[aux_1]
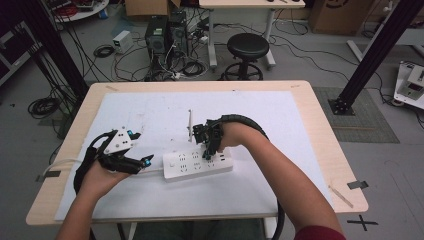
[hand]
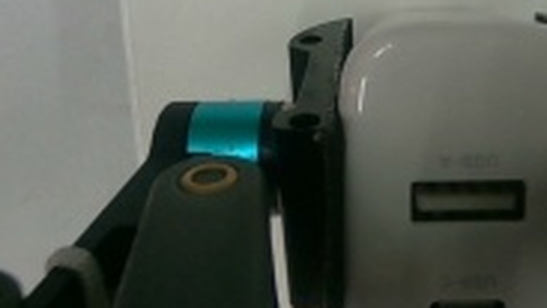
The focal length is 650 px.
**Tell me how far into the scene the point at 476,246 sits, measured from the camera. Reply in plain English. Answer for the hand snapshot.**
That's 8.2 centimeters.

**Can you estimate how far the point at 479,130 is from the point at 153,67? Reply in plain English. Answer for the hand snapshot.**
About 6.5 centimeters.

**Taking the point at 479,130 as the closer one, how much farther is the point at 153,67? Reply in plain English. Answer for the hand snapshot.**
Depth difference is 4.4 centimeters.

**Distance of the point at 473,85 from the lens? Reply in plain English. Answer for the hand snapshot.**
It's 7.7 centimeters away.

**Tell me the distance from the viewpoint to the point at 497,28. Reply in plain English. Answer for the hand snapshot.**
The depth is 7.6 centimeters.

